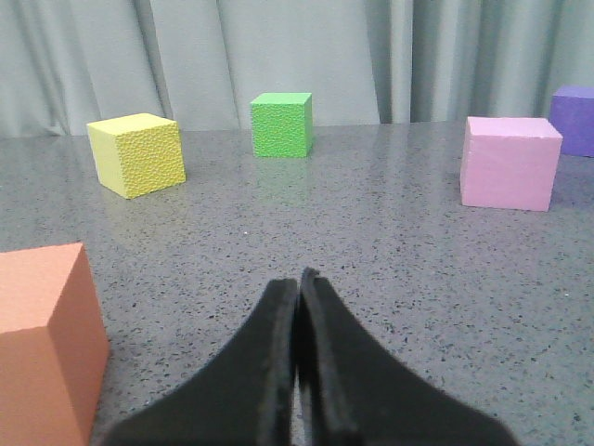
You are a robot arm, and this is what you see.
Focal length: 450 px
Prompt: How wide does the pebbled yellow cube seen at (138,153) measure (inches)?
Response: around 3.3 inches

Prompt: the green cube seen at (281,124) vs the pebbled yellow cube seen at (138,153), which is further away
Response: the green cube

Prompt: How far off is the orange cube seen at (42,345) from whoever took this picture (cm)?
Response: around 15.4 centimeters

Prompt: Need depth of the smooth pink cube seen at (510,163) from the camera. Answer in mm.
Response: around 347 millimeters

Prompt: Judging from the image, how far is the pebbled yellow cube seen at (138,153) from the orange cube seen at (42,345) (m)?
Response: around 0.272 meters

